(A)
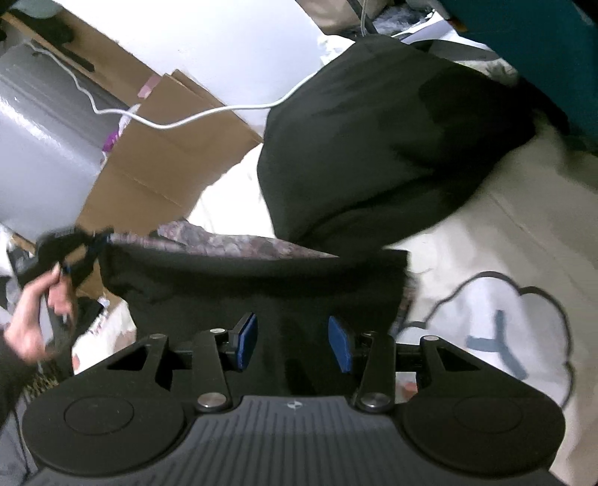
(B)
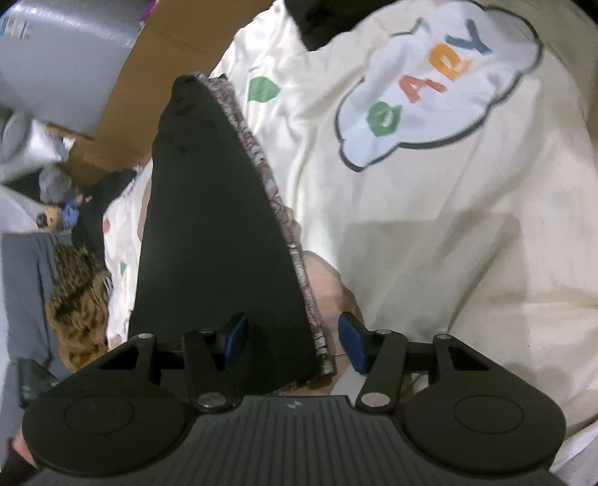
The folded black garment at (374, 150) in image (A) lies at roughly 22 centimetres from the camera.
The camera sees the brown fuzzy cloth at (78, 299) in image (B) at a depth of 60 centimetres.
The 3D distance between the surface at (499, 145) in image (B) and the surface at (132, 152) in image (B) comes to 106 centimetres.
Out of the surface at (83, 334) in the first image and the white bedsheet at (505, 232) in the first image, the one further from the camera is the surface at (83, 334) in the first image.
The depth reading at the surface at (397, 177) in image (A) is 20 centimetres.
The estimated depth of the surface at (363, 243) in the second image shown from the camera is 16 centimetres.
